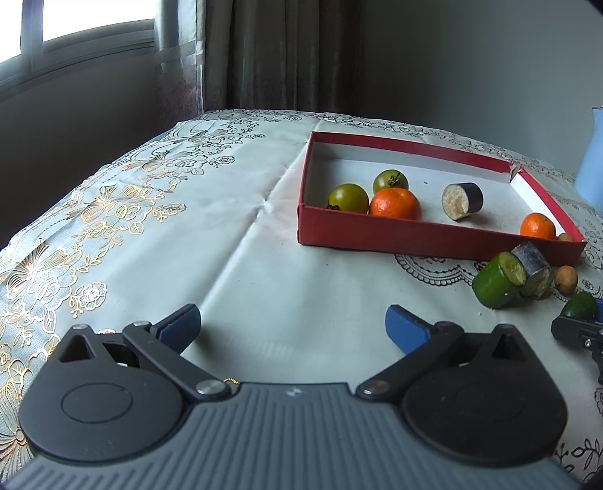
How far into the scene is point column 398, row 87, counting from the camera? Approx. 1.055 m
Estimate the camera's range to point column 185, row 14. Approx. 0.490 m
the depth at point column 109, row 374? Approx. 0.057 m
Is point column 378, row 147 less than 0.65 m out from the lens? Yes
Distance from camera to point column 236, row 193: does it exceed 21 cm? Yes
